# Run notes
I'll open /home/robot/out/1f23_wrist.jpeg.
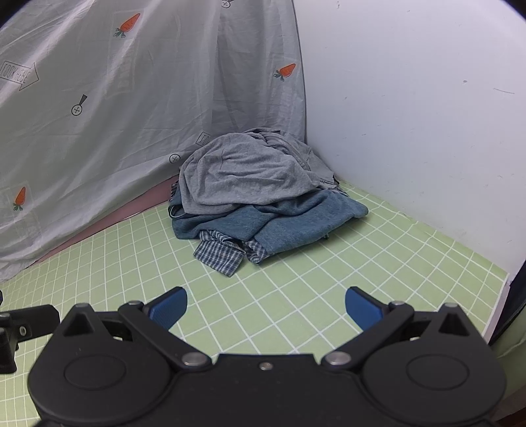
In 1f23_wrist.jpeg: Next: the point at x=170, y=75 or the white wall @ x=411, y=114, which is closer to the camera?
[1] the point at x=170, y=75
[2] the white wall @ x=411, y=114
2
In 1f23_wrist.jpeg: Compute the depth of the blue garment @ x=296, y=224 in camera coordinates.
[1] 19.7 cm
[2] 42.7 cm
2
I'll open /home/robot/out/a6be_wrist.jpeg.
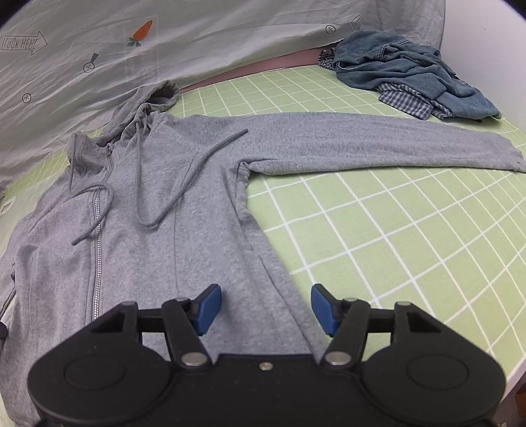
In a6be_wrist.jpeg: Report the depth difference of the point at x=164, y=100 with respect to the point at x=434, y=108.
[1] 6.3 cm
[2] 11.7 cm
2
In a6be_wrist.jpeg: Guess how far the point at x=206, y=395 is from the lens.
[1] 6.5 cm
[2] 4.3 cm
2
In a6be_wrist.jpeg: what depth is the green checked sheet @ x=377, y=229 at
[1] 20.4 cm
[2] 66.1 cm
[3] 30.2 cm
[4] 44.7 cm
1
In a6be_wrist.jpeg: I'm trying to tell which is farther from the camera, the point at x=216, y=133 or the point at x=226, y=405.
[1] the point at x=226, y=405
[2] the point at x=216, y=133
2
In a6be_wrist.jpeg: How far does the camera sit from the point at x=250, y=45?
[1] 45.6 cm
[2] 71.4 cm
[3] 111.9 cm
1
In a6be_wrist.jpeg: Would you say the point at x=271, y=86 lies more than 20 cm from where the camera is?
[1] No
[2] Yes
2
